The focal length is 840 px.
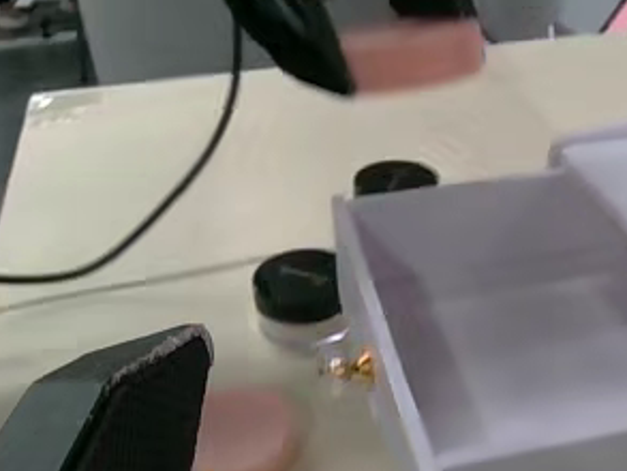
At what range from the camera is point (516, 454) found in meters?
0.201

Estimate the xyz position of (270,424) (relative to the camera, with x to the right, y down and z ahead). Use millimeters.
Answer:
(-18, 81, 363)

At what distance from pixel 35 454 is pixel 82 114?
669 millimetres

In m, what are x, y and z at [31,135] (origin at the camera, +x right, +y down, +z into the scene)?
(-0.213, -0.075, 0.675)

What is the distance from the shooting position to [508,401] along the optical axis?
0.270m

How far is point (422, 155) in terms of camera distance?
59.9 cm

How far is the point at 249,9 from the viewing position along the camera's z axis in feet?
0.907

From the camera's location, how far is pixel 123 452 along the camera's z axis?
0.075m

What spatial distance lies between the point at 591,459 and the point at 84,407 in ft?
0.550

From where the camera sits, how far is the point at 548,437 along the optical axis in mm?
204

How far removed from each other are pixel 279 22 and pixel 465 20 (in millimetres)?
65

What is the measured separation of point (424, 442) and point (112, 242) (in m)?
0.349

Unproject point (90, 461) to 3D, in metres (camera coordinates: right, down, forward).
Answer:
(-0.018, 0.018, 0.069)

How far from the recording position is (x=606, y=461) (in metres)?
0.208

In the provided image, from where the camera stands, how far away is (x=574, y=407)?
26.4 cm

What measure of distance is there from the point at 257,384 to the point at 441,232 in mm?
133

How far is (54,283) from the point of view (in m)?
0.493
